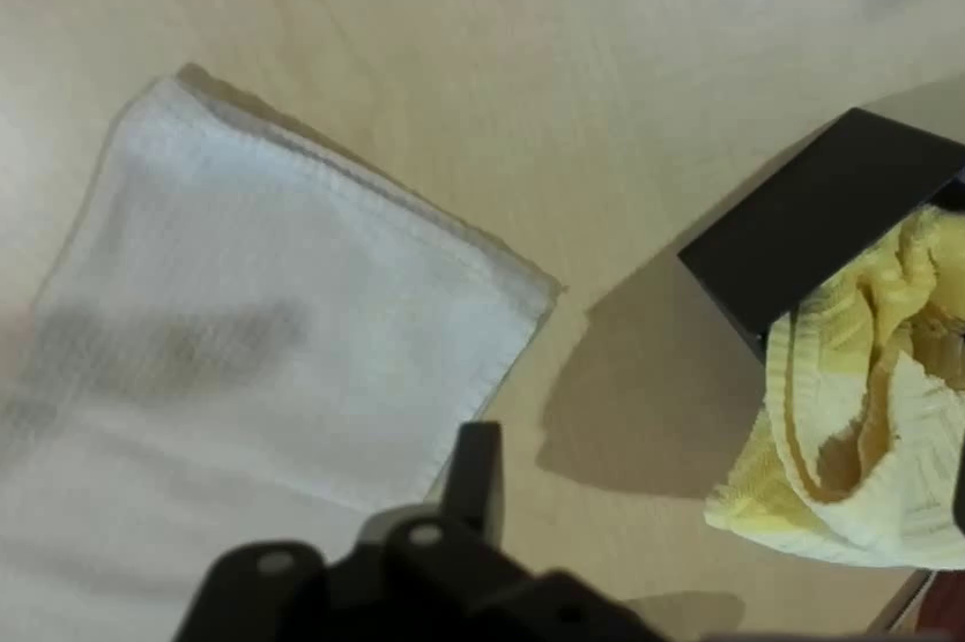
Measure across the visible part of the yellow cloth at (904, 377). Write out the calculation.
Physical size ~ 14.1 cm
Edge pixels: (869, 248), (958, 569)
Size in pixels = sqrt((958 - 869)**2 + (569 - 248)**2) = 333 px
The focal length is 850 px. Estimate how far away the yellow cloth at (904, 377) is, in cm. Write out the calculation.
Distance from the camera = focal length * physical size / size in pixels = 850 * 14.1 / 333 = 36.0 cm
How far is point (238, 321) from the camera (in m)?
0.425
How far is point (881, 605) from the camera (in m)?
0.617
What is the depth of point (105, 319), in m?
0.413
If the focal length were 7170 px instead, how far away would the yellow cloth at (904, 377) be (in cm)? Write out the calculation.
Distance from the camera = focal length * physical size / size in pixels = 7170 * 14.1 / 333 = 303.6 cm
